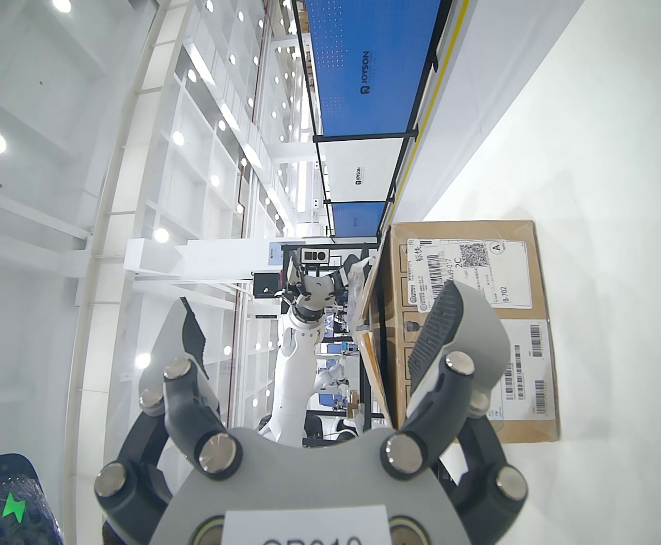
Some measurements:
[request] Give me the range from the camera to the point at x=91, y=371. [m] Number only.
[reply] 2.68
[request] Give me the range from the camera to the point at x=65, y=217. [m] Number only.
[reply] 2.82
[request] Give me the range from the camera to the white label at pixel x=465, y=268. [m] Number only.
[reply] 0.27
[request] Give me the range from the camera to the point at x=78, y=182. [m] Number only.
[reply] 2.93
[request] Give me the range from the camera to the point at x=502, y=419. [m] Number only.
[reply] 0.24
